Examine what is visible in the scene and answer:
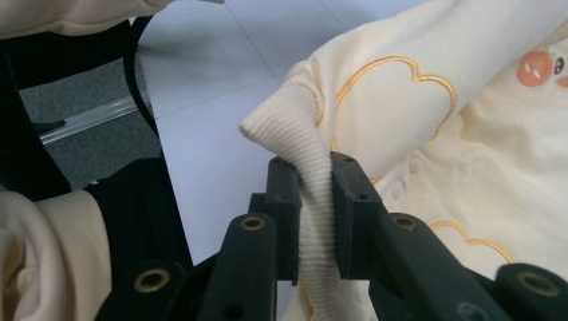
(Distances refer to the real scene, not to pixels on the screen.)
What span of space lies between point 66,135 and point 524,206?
1338 millimetres

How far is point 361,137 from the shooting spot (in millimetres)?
147

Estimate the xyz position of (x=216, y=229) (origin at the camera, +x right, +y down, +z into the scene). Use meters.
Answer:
(-0.043, 0.044, 0.186)

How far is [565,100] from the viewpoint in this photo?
7.56 inches

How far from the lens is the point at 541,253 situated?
151mm

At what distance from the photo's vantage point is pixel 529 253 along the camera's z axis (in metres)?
0.151

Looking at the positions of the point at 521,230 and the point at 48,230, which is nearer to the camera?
the point at 521,230

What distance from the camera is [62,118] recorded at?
3.766 ft

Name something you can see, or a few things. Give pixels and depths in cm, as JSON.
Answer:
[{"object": "ribbed cuff", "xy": [315, 194], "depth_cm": 9.3}, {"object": "garment", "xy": [430, 127], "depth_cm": 14.7}]

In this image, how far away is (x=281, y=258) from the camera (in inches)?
3.08

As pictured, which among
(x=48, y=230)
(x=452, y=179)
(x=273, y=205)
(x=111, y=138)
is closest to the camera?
(x=273, y=205)

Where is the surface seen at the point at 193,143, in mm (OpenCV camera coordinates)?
(-69, -13, 225)

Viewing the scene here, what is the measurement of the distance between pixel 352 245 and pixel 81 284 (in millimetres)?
244

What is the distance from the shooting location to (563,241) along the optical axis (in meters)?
0.153

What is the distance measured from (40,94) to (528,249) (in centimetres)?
161.9

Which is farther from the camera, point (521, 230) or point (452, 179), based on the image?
point (452, 179)

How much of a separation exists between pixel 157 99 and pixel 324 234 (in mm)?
219

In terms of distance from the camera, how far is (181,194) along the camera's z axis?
0.202 m
